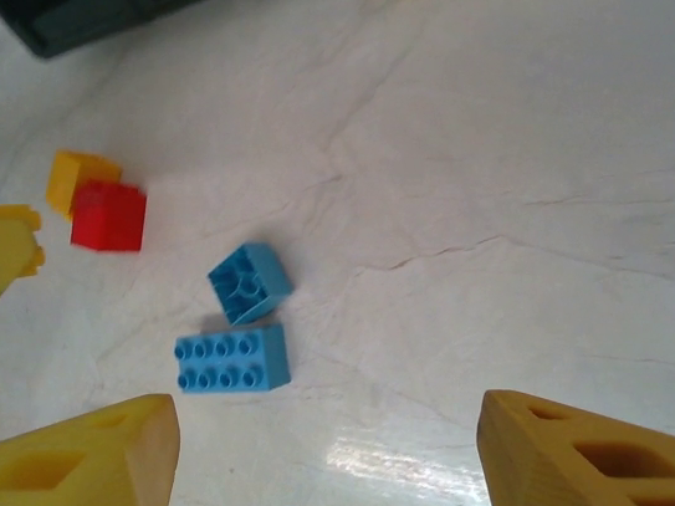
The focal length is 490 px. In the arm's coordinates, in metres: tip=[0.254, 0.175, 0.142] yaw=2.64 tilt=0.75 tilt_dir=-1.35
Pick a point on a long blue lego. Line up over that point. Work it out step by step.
Long blue lego: at (231, 361)
Spot straight below the gripper: (490, 337)
Error right in the image ~ -0.127 m
Error up in the image ~ -0.017 m
Image right, in the arm's axes = (cos(yaw), sin(yaw)) = (cos(2.64), sin(2.64)) = (-0.877, 0.481)
Image up, in the arm's axes = (-sin(yaw), cos(yaw)) = (-0.481, -0.877)
Move = error right * image right + error up * image up = -0.127 * (-0.877, 0.481) + (-0.017) * (-0.481, -0.877) = (0.120, -0.046) m
New position = tip + move = (0.254, 0.175) + (0.120, -0.046) = (0.374, 0.129) m
Length of the move = sqrt(0.120**2 + (-0.046)**2) = 0.129 m
Lined up already (within 0.02 m)? 0.129 >= 0.02, so no
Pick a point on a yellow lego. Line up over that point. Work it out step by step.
Yellow lego: at (73, 168)
Spot straight below the gripper: (490, 337)
Error right in the image ~ -0.250 m
Error up in the image ~ 0.098 m
Image right, in the arm's axes = (cos(yaw), sin(yaw)) = (cos(2.64), sin(2.64)) = (-0.877, 0.481)
Image up, in the arm's axes = (-sin(yaw), cos(yaw)) = (-0.481, -0.877)
Move = error right * image right + error up * image up = -0.250 * (-0.877, 0.481) + 0.098 * (-0.481, -0.877) = (0.172, -0.206) m
New position = tip + move = (0.254, 0.175) + (0.172, -0.206) = (0.426, -0.031) m
Length of the move = sqrt(0.172**2 + (-0.206)**2) = 0.268 m
Lined up already (within 0.02 m)? 0.268 >= 0.02, so no
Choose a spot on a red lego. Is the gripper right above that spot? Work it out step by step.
Red lego: at (107, 208)
Spot straight below the gripper: (490, 337)
Error right in the image ~ -0.218 m
Error up in the image ~ 0.070 m
Image right, in the arm's axes = (cos(yaw), sin(yaw)) = (cos(2.64), sin(2.64)) = (-0.877, 0.481)
Image up, in the arm's axes = (-sin(yaw), cos(yaw)) = (-0.481, -0.877)
Move = error right * image right + error up * image up = -0.218 * (-0.877, 0.481) + 0.070 * (-0.481, -0.877) = (0.158, -0.166) m
New position = tip + move = (0.254, 0.175) + (0.158, -0.166) = (0.412, 0.009) m
Length of the move = sqrt(0.158**2 + (-0.166)**2) = 0.229 m
Lined up (within 0.02 m)? 0.229 >= 0.02, so no
